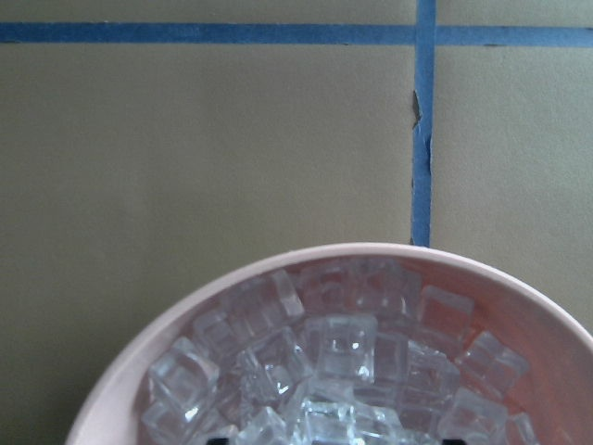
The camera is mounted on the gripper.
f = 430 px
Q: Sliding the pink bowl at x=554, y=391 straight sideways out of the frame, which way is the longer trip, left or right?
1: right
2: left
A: 2
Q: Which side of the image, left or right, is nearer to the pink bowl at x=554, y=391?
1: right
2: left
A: 1
